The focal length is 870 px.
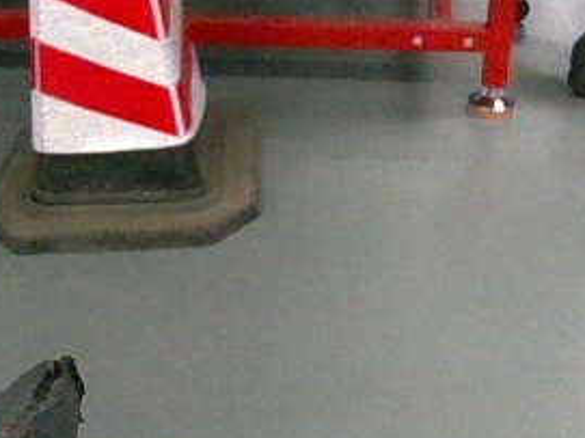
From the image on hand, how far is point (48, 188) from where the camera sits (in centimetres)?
116.5

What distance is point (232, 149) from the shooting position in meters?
1.286

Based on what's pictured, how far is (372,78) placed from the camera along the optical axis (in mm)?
1554

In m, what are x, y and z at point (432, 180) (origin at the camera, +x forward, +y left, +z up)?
(1.254, -0.205, 0.057)

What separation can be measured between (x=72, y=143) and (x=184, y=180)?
151 mm

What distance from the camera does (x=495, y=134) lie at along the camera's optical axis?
136.5 cm

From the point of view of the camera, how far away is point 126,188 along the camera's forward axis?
3.826 ft

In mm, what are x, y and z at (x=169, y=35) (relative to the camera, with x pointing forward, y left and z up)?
(1105, 155, 234)

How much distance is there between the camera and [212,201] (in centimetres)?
116.6

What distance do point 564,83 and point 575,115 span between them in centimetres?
12.4

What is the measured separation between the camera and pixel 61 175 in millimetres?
1157

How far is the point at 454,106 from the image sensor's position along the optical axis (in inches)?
57.17

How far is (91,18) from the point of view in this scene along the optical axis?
1070mm

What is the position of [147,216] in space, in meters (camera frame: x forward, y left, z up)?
(1.139, 0.187, 0.003)
